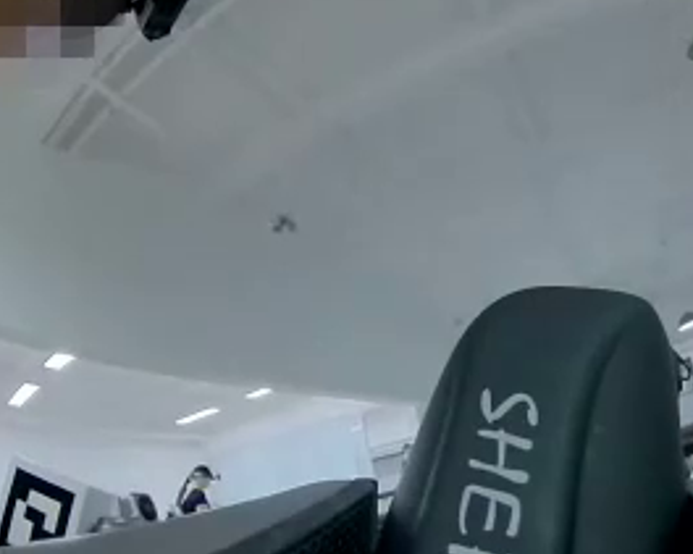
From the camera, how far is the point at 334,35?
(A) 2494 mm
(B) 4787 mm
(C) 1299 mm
A
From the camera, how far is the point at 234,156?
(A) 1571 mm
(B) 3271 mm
B
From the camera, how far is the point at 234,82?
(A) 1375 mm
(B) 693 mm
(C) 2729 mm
C
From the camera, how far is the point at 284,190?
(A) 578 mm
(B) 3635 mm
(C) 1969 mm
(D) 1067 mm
B
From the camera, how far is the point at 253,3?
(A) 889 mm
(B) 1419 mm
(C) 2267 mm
C
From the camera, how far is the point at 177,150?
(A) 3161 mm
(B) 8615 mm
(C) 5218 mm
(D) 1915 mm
A
